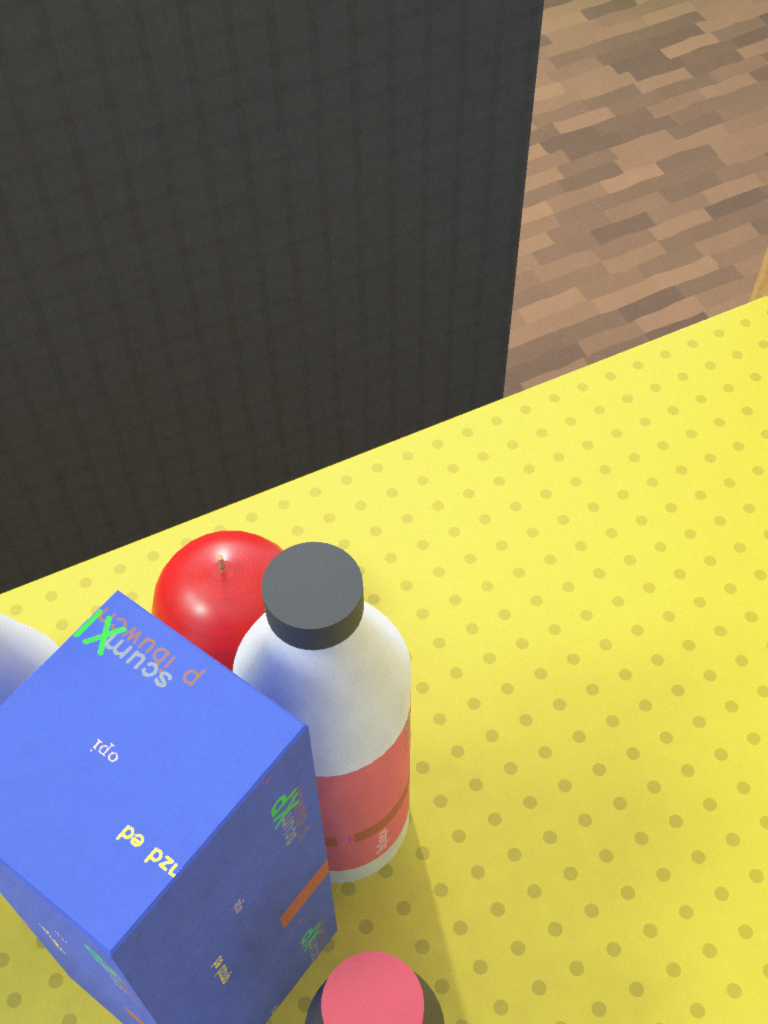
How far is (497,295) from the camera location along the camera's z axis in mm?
1052

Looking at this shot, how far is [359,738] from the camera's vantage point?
40.8 centimetres

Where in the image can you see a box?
(162, 826)

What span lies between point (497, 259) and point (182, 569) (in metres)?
0.563

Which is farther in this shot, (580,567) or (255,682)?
(580,567)

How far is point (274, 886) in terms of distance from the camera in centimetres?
39.8

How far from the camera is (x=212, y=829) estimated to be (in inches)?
12.94

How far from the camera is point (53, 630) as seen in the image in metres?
0.580

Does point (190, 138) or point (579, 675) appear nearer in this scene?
point (579, 675)

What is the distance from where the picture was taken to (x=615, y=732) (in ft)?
1.801

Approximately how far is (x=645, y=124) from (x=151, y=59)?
150.8 cm

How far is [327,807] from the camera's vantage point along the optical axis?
1.461ft

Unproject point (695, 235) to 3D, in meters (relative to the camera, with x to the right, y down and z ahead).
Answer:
(0.472, -0.419, 1.945)

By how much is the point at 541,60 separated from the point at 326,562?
1.985 metres

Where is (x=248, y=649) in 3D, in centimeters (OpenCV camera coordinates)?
(-4.4, 4.4, 41.3)

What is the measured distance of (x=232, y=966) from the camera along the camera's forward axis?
405 millimetres

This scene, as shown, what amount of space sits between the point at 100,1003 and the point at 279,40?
548 millimetres

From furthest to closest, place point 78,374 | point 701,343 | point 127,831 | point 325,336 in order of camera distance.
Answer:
point 325,336
point 78,374
point 701,343
point 127,831
